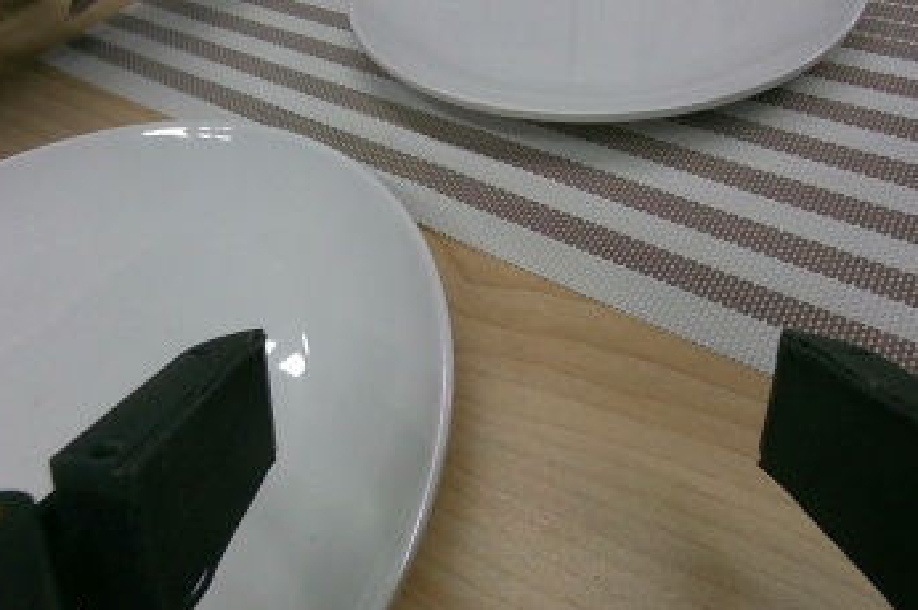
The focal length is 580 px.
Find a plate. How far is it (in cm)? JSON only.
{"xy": [553, 59], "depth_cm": 22.1}
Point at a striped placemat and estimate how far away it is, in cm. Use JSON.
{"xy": [815, 208], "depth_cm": 17.0}
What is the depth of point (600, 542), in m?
0.124
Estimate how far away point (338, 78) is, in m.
0.238
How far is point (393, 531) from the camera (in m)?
0.111
